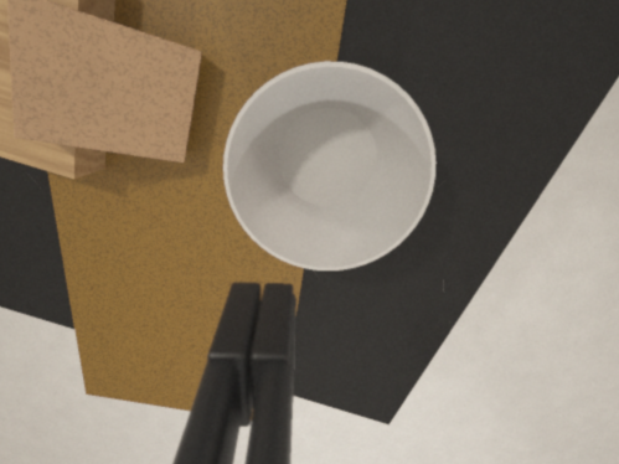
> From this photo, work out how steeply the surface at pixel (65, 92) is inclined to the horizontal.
32 degrees
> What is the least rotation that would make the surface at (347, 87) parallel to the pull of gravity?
23 degrees
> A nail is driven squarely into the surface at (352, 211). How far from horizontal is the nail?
30 degrees
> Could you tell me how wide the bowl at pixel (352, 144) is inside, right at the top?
11.4 cm
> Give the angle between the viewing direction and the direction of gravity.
23 degrees
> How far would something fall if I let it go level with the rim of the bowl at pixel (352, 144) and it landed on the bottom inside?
5.6 cm
